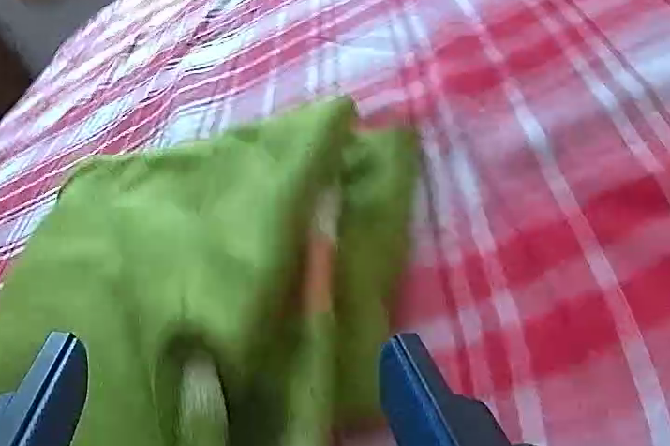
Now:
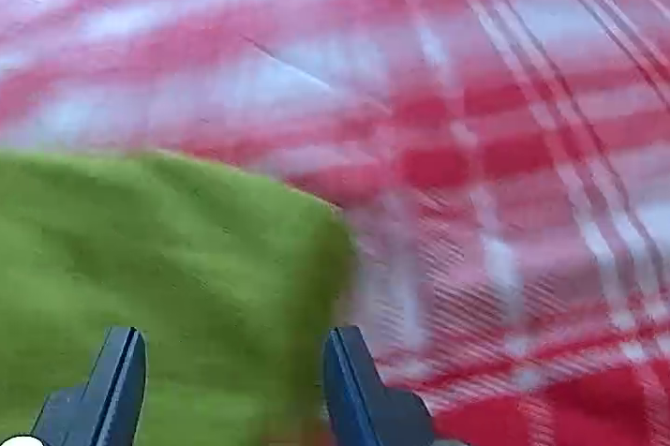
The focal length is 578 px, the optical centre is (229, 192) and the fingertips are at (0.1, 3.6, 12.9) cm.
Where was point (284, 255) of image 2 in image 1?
[358, 163]
